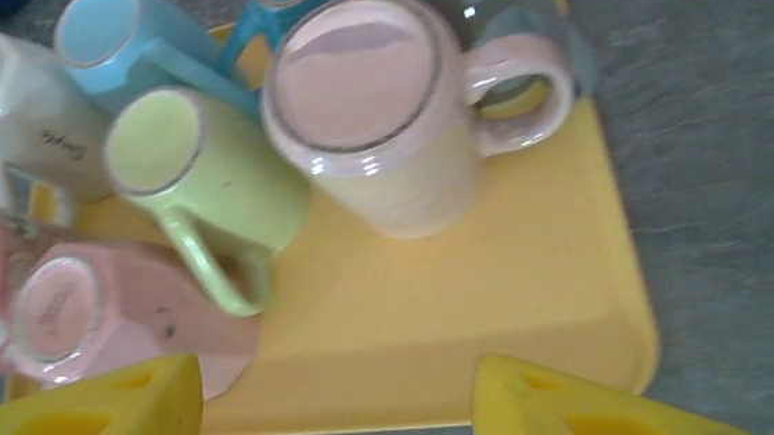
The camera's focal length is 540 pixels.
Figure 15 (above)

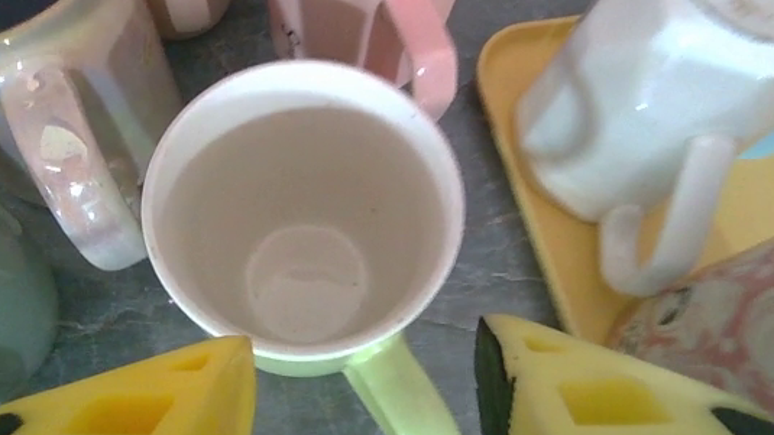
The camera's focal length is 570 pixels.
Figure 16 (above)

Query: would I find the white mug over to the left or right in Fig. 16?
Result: right
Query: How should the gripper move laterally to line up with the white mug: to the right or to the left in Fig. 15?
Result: left
